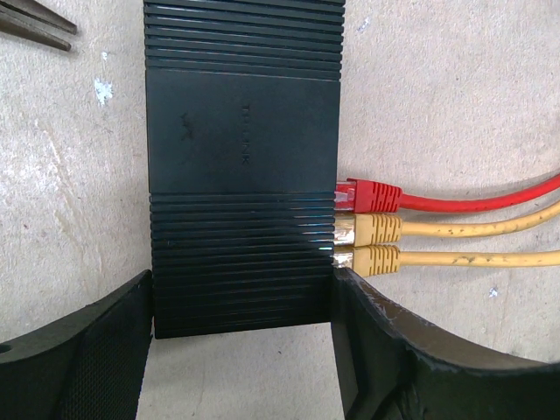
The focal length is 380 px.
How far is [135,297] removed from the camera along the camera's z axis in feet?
0.365

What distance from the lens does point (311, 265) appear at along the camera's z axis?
5.37 inches

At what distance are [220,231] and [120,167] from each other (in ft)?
0.157

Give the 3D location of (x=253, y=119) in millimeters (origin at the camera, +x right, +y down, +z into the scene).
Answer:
(-9, -29, 120)

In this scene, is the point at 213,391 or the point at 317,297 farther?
the point at 213,391

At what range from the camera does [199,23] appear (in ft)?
0.363

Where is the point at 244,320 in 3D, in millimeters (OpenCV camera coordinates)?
(-13, 40, 136)

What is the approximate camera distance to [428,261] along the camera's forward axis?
0.564ft

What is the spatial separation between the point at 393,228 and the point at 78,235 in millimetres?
123

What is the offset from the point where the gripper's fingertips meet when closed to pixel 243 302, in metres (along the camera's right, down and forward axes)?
(-0.001, 0.007, -0.015)

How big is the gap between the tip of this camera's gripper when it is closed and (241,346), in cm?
4.0

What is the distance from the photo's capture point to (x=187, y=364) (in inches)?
6.29

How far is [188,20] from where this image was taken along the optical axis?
11.0 centimetres

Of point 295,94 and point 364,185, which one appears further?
point 364,185

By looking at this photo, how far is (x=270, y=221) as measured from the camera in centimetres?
12.9

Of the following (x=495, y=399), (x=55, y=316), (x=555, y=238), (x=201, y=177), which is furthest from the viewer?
(x=555, y=238)

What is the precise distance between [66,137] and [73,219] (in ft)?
0.097

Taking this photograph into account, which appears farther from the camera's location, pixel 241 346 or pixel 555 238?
pixel 555 238

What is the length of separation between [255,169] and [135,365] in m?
0.070

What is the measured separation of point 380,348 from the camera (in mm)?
89

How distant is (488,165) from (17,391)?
0.667ft

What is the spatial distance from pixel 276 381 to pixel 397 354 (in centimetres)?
11.1

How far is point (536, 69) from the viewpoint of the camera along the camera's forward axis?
0.189m

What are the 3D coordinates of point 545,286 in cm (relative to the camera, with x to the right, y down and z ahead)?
(15.1, 4.4, 21.6)

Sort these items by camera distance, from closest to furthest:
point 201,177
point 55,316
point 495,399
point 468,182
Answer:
1. point 495,399
2. point 201,177
3. point 55,316
4. point 468,182

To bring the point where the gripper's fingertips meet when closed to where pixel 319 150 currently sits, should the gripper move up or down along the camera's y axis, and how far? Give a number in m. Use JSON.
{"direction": "up", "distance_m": 0.045}

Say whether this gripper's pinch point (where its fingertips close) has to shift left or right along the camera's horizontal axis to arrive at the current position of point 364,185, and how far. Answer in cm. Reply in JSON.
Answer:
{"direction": "right", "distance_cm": 4.5}
